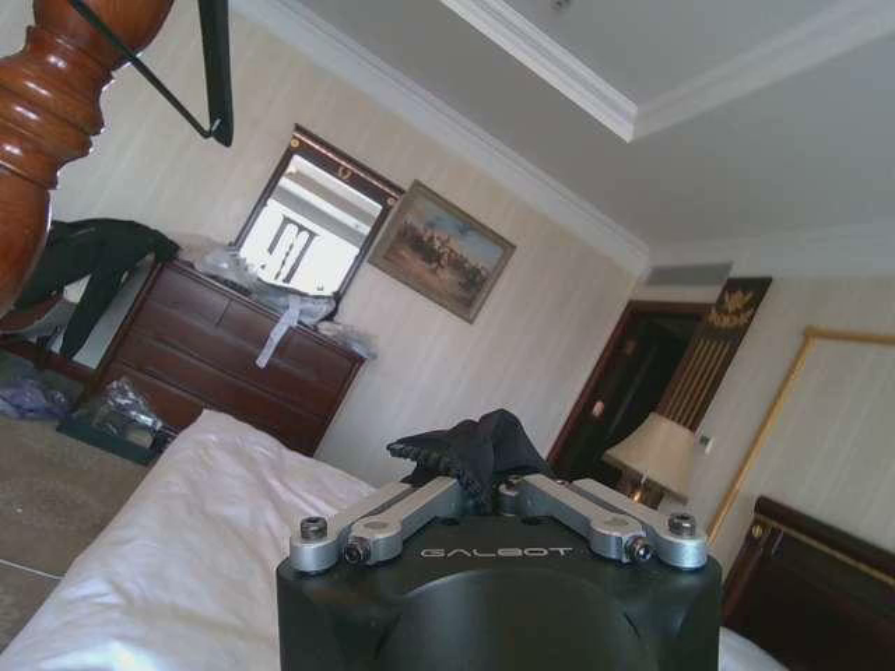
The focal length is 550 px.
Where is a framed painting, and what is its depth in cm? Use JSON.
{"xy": [441, 250], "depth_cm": 362.4}
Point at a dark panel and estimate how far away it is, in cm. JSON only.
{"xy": [726, 320], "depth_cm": 304.8}
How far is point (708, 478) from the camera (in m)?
2.655
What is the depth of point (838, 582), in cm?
189.8
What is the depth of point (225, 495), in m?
1.067
